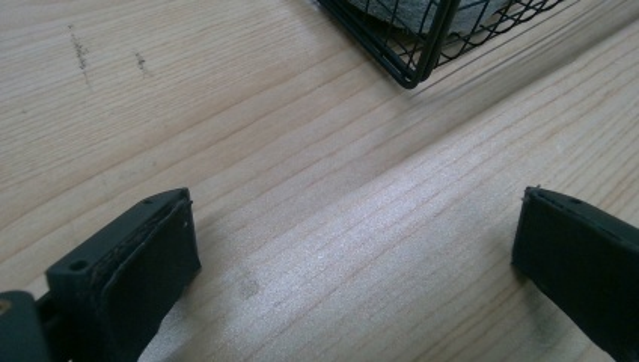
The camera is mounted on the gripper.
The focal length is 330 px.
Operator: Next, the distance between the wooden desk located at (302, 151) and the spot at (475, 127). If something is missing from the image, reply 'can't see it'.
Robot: Straight line: 0.064 metres.
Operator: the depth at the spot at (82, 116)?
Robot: 0.123 metres, roughly.
